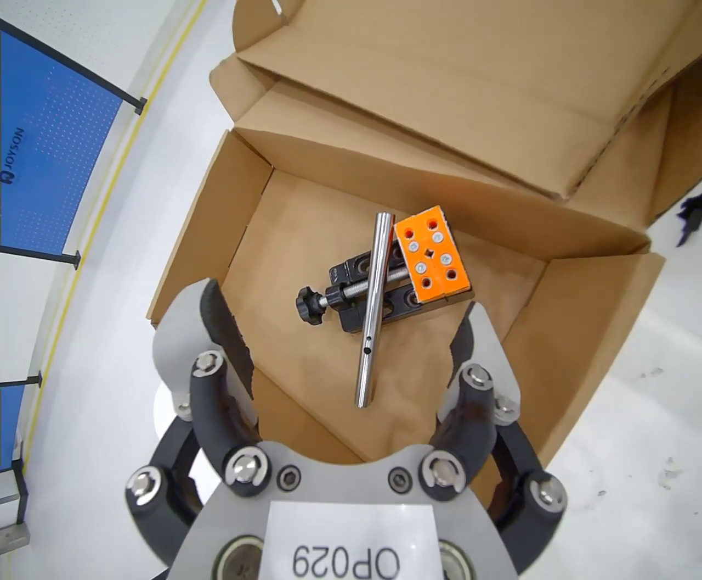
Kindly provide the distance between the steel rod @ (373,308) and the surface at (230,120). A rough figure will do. About 162 centimetres.
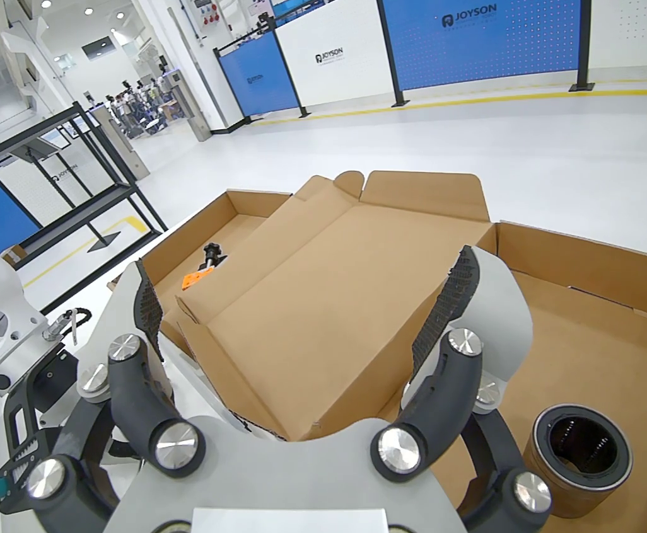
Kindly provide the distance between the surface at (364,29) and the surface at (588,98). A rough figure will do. About 185 centimetres.
